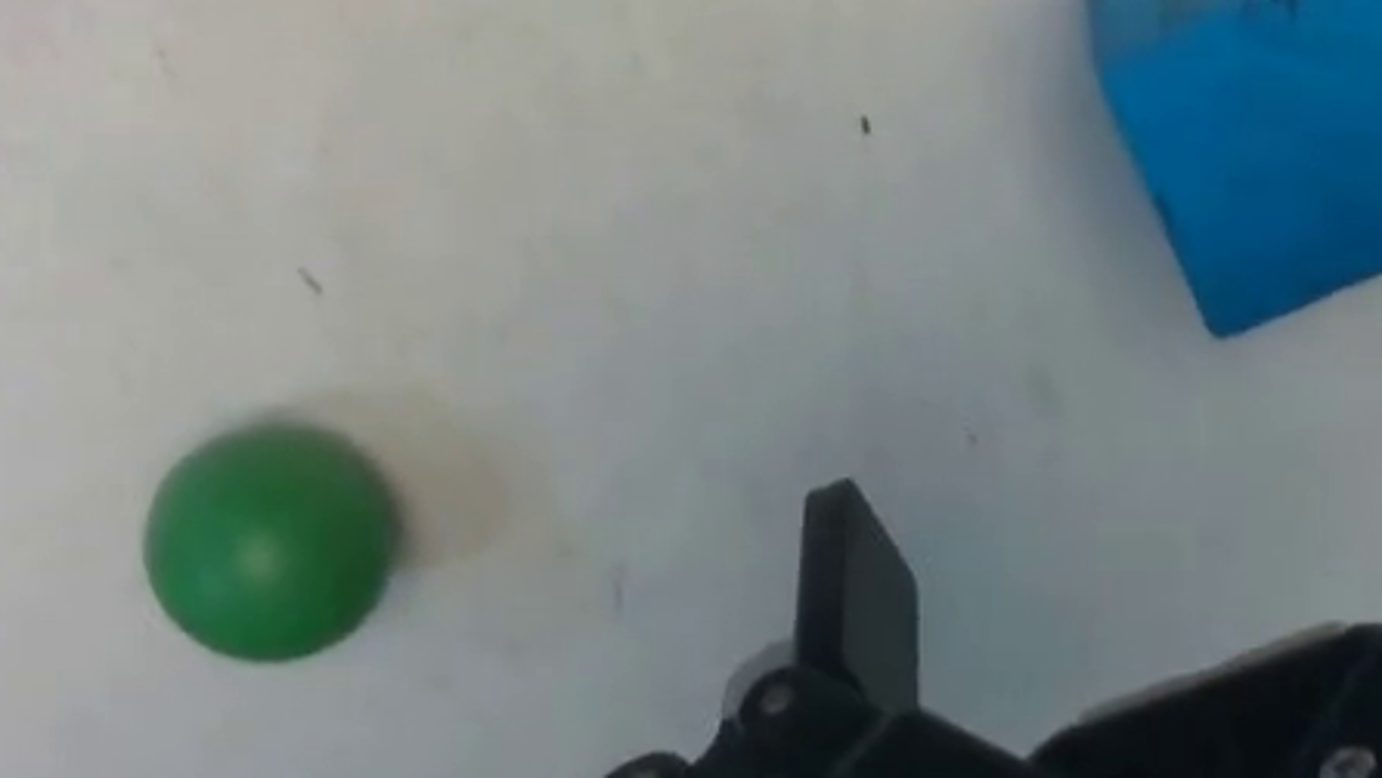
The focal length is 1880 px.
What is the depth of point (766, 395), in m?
0.357
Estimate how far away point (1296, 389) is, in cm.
35.5
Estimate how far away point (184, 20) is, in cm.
31.2
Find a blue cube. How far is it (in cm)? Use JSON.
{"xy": [1299, 97], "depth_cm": 26.6}
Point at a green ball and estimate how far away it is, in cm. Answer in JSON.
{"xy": [268, 540], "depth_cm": 33.5}
